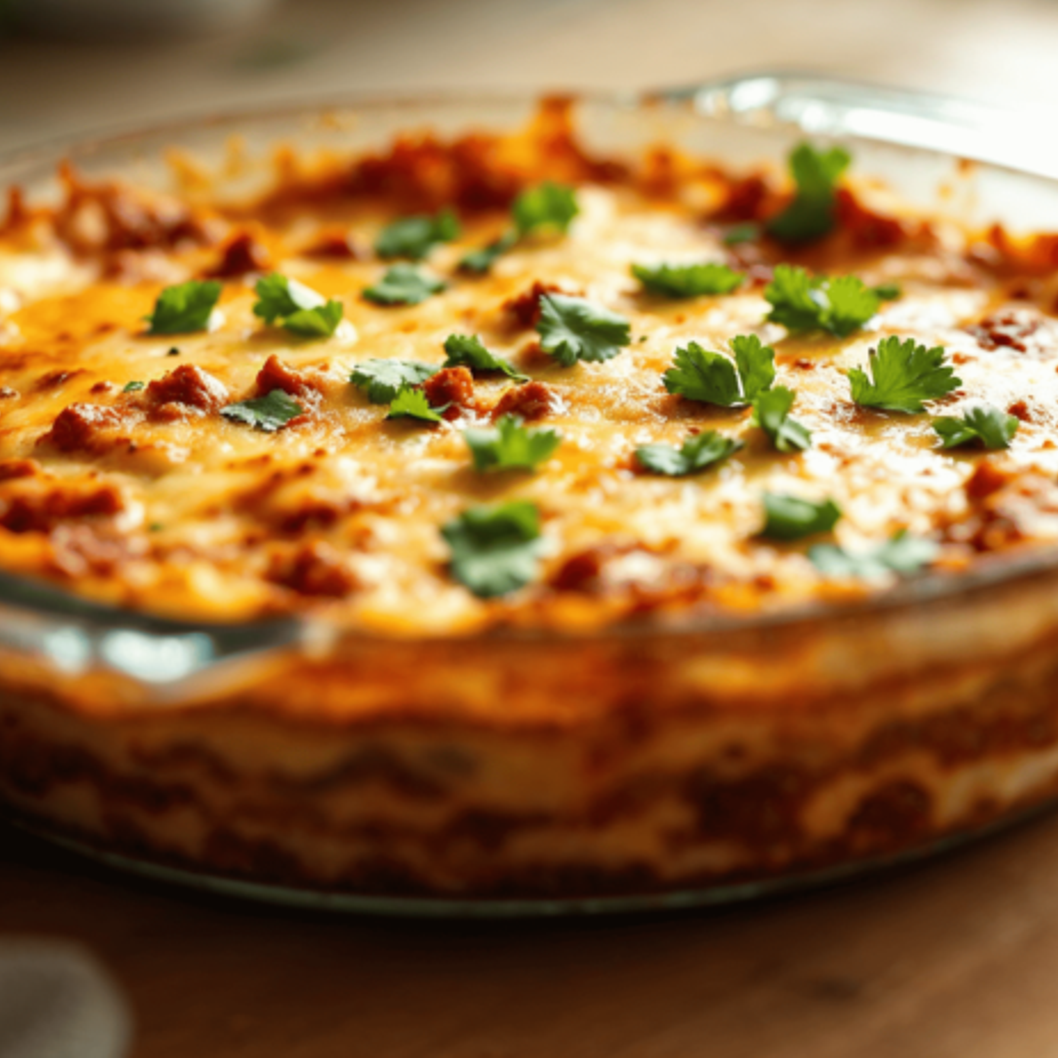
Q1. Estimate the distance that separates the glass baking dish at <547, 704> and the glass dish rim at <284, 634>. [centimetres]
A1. approximately 4.3 centimeters

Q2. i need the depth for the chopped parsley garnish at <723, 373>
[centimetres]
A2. approximately 67.2 centimeters

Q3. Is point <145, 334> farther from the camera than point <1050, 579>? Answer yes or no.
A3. yes

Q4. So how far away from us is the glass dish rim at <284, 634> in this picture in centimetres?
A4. approximately 53.8 centimeters

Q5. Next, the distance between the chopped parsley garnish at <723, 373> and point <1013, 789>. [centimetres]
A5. approximately 11.3 centimeters

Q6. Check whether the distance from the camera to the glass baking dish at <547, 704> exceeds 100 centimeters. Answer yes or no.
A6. no

